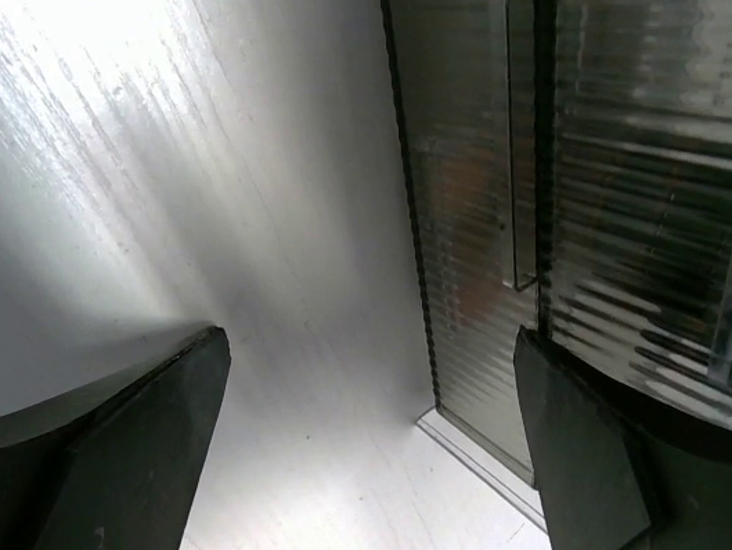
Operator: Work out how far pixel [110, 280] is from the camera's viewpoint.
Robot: around 12.8 cm
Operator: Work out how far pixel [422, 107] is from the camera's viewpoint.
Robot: around 14.1 cm
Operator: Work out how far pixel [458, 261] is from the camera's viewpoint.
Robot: around 15.6 cm
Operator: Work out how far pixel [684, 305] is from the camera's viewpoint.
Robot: around 9.6 cm
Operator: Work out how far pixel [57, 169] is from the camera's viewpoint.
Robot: around 11.4 cm
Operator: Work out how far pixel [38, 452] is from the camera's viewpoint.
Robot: around 7.3 cm
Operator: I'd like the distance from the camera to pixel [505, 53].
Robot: around 10.9 cm
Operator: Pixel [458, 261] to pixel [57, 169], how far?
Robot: around 10.1 cm
